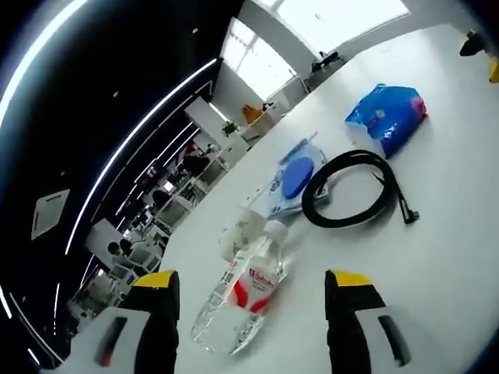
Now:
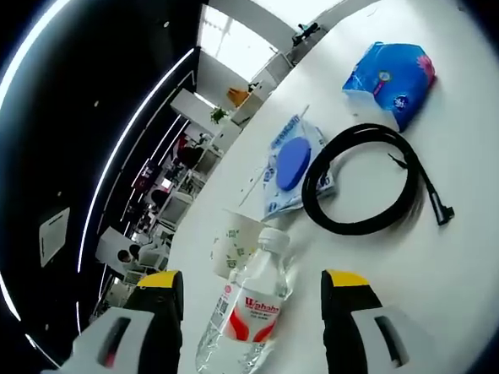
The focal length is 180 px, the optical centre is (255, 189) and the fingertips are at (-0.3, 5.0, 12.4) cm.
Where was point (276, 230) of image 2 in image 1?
[279, 223]
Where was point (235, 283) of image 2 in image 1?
[241, 258]
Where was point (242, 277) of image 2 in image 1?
[248, 254]
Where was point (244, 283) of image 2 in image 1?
[250, 258]
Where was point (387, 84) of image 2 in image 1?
[381, 120]
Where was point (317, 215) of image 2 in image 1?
[312, 215]
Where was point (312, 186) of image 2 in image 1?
[311, 194]
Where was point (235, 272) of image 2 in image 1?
[241, 251]
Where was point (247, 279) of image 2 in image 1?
[253, 255]
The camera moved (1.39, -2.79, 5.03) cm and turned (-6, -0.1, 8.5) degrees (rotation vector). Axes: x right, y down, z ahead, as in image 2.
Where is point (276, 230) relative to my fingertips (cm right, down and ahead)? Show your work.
Match in image 1: (279, 223)
Lens distortion: small
Without the rotation = (279, 223) rotated by (6, 0.1, -8.5) degrees = (282, 200)
Parallax in y = 200 − 230 = -30 px
Pixels from centre = 200 − 189 = 11 px
Depth = (focal length × move down − pixels from centre × move ahead) ÷ parallax = (180 × (-2.79) − 11 × 5.03) ÷ (-30) = (-502.2 − 55.33) ÷ (-30) = -557.53 ÷ (-30) = 18.6 cm
Right of the camera = (x − centre x) × depth ÷ focal length = (276 − 255) × 18.6 ÷ 180 = 2.2 cm
Down from the camera = (y − centre y) × depth ÷ focal length = (230 − 189) × 18.6 ÷ 180 = 4.2 cm
From the fingertips = (right, down, depth) − fingertips = (2.2, 4.2, 18.6) − (-0.3, 5.0, 12.4) = (2.5, -0.8, 6.2) cm
Between the fingers? no
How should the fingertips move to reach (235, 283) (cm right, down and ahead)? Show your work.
Match in image 1: (241, 258)
Lens distortion: too large to triangulate
Depth by eye ≈ 15.0 cm
Right of the camera ≈ -1.9 cm
Down from the camera ≈ 8.6 cm
From the fingertips = (right, down, depth) − fingertips = (-1.9, 8.6, 15.0) − (-0.3, 5.0, 12.4) = (-1.6, 3.6, 2.6) cm
Between the fingers? no
